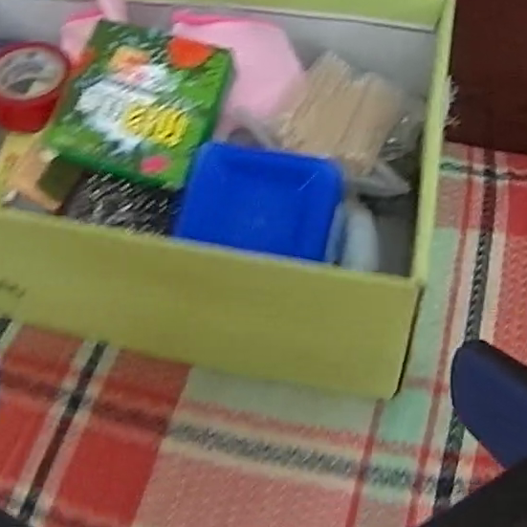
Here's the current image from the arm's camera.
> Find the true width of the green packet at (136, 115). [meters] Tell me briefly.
Edge to edge, the green packet at (136, 115) spans 0.062 m.
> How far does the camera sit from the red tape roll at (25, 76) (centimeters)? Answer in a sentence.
The red tape roll at (25, 76) is at a depth of 33.5 cm.
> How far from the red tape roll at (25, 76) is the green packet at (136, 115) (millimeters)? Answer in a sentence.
Measured in 3D, the distance from the green packet at (136, 115) to the red tape roll at (25, 76) is 93 mm.
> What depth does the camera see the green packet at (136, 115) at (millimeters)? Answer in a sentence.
Relative to the camera, the green packet at (136, 115) sits at a depth of 272 mm.
